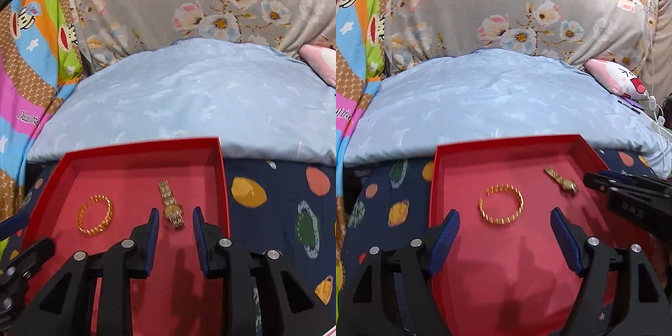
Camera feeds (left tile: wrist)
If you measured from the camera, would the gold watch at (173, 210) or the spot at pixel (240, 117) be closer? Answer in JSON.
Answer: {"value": "gold watch at (173, 210)"}
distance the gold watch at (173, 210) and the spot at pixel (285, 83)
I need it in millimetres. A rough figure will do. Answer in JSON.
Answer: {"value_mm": 459}
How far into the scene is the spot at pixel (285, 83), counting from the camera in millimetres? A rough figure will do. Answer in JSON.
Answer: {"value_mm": 316}
